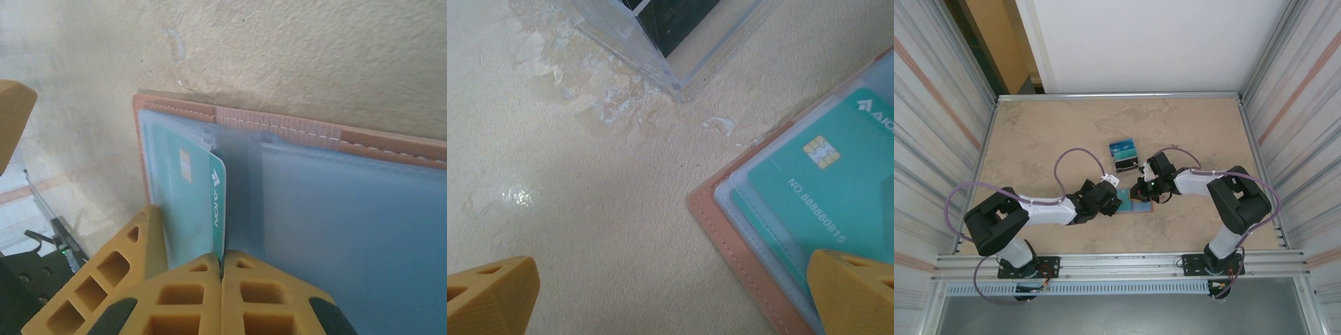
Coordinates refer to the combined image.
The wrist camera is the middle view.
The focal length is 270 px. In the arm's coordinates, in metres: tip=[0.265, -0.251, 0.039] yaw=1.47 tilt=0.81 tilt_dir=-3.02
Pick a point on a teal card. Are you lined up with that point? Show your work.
Teal card: pixel (824, 175)
Where the gripper would land if it went straight down: (681, 264)
Offset right in the picture ≈ 0.056 m
Offset up in the picture ≈ 0.031 m
Picture right, in the arm's axes = (cos(yaw), sin(yaw)) = (cos(1.47), sin(1.47)) = (0.101, 0.995)
Picture up, in the arm's axes = (-sin(yaw), cos(yaw)) = (-0.995, 0.101)
Move = offset right * picture right + offset up * picture up = 0.056 * (0.101, 0.995) + 0.031 * (-0.995, 0.101) = (-0.025, 0.059) m
New position = tip + move = (0.265, -0.251) + (-0.025, 0.059) = (0.240, -0.192) m
Length of the move = sqrt((-0.025)^2 + 0.059^2) = 0.064 m
Lined up (within 0.02 m)? 0.064 >= 0.02, so no
